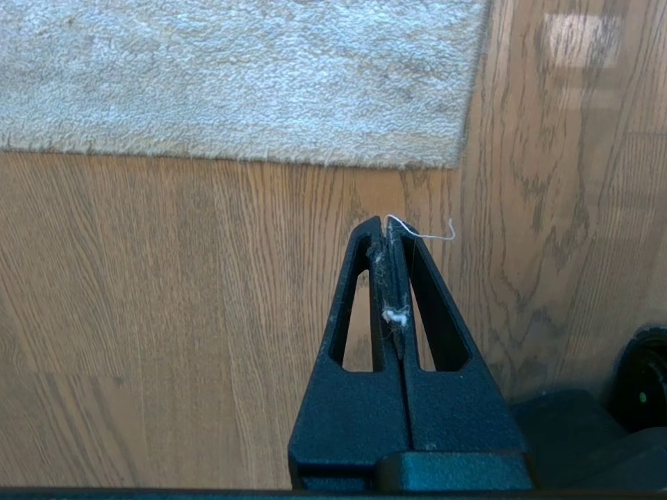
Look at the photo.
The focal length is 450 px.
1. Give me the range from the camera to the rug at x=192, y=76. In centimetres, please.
Looks like 39.6 cm.
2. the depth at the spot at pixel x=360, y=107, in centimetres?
Somewhere near 39.2 cm.
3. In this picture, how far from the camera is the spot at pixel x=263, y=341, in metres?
Around 0.530 m.
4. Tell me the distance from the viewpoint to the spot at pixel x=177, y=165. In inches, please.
Roughly 17.4 in.
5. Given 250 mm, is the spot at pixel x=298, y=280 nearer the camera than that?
No
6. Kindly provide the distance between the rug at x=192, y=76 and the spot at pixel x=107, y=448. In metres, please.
Roughly 0.521 m in a straight line.
